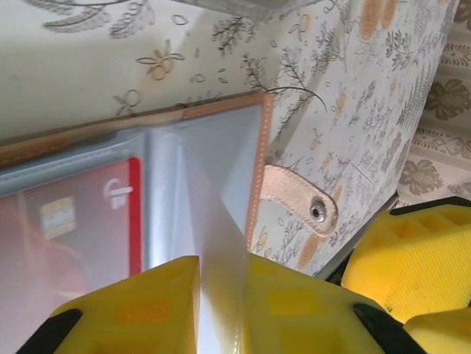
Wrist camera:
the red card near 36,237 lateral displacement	4.8 cm to the left
